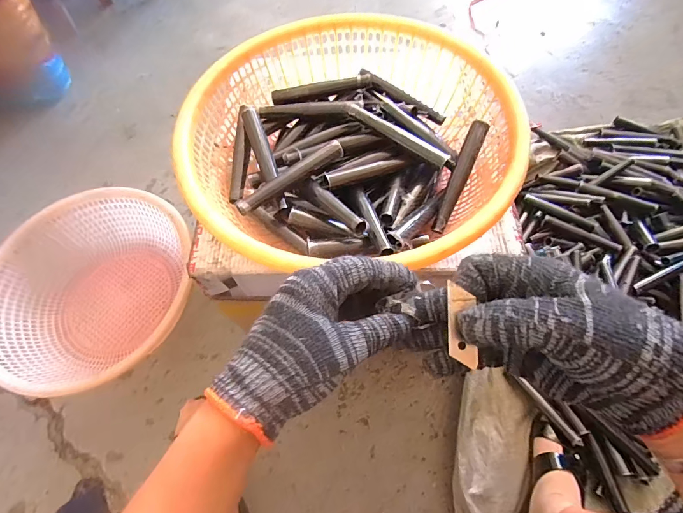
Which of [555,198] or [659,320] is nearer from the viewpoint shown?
[659,320]

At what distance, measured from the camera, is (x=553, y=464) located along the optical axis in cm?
57.6

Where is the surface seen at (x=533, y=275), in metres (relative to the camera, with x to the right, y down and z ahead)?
(0.110, 0.011, 0.209)

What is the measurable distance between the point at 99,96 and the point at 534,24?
1.325 metres

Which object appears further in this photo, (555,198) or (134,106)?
(134,106)

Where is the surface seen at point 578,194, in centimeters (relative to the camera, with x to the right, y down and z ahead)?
(49.6, -13.0, 76.3)

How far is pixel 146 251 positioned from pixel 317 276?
29.27 inches

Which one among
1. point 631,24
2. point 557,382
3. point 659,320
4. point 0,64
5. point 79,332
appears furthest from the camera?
point 631,24

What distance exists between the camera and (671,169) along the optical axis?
800 mm

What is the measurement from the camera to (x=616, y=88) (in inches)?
38.06

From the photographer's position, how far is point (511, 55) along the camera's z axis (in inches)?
41.69

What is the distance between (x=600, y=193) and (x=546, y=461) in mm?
541

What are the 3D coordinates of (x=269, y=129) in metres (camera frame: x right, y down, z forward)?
(-0.107, -0.188, 0.537)

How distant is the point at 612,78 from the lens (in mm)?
1005

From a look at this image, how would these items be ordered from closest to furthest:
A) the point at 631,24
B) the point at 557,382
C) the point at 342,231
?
the point at 557,382 → the point at 342,231 → the point at 631,24

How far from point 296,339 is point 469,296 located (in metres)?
0.106

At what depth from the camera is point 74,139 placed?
1.034 meters

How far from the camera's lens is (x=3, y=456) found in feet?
2.182

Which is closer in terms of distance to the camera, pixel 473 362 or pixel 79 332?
pixel 473 362

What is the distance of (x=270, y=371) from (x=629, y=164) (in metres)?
0.884

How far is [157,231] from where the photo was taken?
2.717ft

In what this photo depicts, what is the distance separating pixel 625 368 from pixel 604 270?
0.618m

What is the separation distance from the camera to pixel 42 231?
762 millimetres
